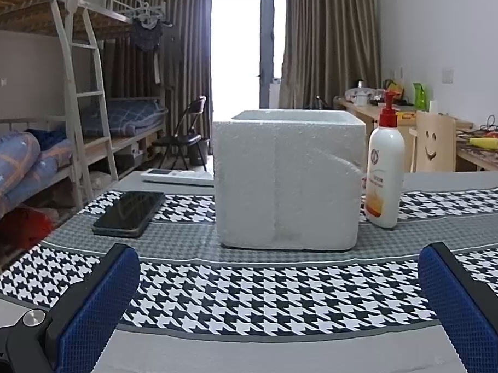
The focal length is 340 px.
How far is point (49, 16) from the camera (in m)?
1.849
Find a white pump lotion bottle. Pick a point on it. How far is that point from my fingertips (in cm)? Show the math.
Where the fingertips would meet: at (277, 235), depth ≈ 13.1 cm
White pump lotion bottle: at (383, 177), depth ≈ 44.7 cm
Ahead = object depth − fingertip depth = 44.7 − 13.1 = 31.6 cm
Right of the fingertips ≈ 14.6 cm
Down from the fingertips ≈ 0.6 cm
Straight-line distance = √(ahead² + right² + down²) = √(31.6² + 14.6² + 0.6²) = 34.8 cm
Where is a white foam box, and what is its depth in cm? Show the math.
Pixel: (288, 178)
Edges: (212, 179), (363, 182)
Size in the image = √((363 − 212)² + (182 − 179)²) = 151 px
True size ≈ 17.4 cm
Depth = focal length × true size / size in the image = 340 × 17.4 / 151 = 39.2 cm
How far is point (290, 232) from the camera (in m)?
0.394
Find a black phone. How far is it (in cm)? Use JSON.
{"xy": [129, 205], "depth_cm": 50.0}
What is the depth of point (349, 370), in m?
0.210
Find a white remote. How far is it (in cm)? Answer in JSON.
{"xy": [174, 175], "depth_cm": 64.5}
